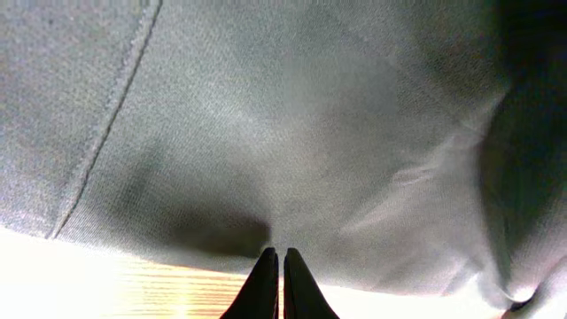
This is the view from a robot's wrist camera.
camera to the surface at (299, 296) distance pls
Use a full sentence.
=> From the lens, the surface at (299, 296) is about 6.2 cm away.
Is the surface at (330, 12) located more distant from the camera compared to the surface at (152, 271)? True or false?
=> false
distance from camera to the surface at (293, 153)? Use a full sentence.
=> The surface at (293, 153) has a depth from the camera of 9.4 cm.
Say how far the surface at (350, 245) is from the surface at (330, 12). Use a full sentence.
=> Measured in 3D, the distance from the surface at (350, 245) to the surface at (330, 12) is 10.8 cm.
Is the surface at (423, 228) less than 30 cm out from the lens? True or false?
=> true
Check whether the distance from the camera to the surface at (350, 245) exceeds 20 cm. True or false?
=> false
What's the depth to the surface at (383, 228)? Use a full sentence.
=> The distance from the camera to the surface at (383, 228) is 13.8 cm.
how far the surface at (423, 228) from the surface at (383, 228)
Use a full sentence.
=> distance from the surface at (423, 228) to the surface at (383, 228) is roughly 2.4 cm
